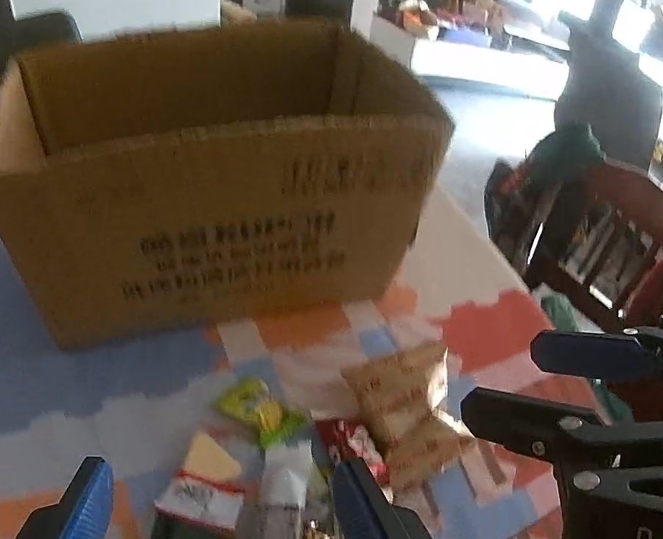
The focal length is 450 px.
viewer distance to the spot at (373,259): 29.2 cm
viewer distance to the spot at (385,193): 24.5 cm
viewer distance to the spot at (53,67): 24.2 cm
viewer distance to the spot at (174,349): 27.3 cm
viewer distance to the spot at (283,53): 30.8 cm
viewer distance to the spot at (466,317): 33.9 cm
